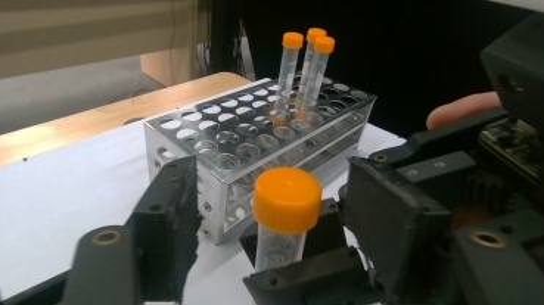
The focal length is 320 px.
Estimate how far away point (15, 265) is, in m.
0.241
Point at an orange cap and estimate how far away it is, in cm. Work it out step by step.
Location: (286, 192)
Edge pixels: (254, 200), (320, 200)
Apparent size = 320 - 254 = 66 px
True size ≈ 2.0 cm
Distance from the camera = focal length * true size / apparent size = 320 * 2.0 / 66 = 9.7 cm
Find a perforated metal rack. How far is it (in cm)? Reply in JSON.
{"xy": [221, 130], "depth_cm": 27.8}
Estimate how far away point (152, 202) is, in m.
0.077
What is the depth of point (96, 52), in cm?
144.6
